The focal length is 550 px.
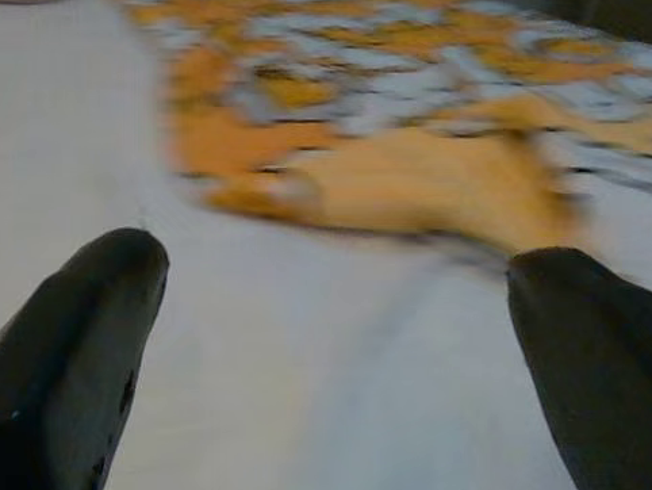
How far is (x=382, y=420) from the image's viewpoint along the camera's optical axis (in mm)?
281

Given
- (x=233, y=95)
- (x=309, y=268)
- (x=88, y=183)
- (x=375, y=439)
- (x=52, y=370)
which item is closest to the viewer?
(x=52, y=370)

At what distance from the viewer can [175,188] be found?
444 millimetres

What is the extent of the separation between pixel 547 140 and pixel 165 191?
0.990 ft

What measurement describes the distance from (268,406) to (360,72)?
514 millimetres

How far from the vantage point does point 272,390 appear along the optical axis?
0.286 m

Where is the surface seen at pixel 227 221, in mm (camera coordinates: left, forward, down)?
(74, 407, -18)

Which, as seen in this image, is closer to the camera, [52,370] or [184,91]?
[52,370]

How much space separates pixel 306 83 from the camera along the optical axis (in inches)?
24.76

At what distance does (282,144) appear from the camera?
49.9 cm

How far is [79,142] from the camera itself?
503mm

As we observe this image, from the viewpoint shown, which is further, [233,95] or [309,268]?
[233,95]

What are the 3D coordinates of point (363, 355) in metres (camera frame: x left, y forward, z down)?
(-0.020, 0.307, 0.060)

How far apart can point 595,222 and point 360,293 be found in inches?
6.39

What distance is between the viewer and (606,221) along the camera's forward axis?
1.200 feet

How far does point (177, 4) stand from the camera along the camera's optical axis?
0.960 metres

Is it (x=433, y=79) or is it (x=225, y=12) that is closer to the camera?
(x=433, y=79)

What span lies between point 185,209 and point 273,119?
166mm

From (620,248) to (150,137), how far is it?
40.4 centimetres

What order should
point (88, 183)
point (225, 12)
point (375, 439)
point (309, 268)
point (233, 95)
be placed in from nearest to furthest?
1. point (375, 439)
2. point (309, 268)
3. point (88, 183)
4. point (233, 95)
5. point (225, 12)

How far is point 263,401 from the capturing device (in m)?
0.281

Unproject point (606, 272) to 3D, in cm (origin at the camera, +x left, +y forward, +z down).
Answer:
(-4.4, 9.0, 0.4)
